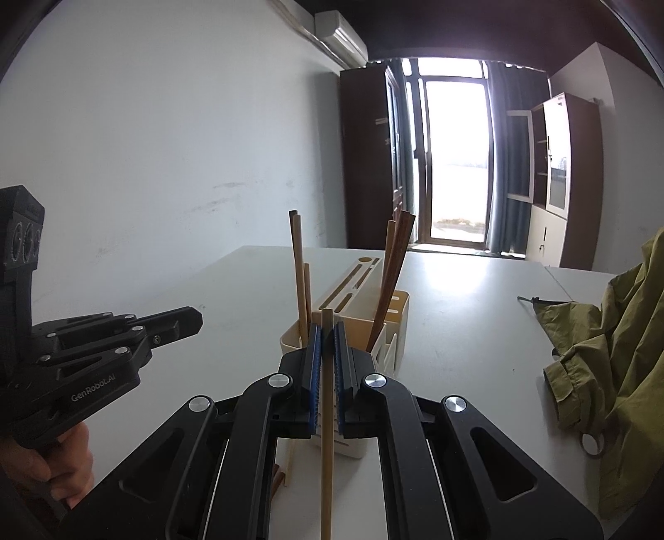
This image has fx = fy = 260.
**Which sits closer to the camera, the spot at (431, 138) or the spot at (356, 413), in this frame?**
the spot at (356, 413)

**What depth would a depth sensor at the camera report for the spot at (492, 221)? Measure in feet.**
8.2 feet

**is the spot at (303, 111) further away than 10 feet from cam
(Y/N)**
N

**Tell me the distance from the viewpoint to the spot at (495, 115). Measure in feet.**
6.5 feet

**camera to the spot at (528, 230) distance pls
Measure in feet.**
7.2 feet

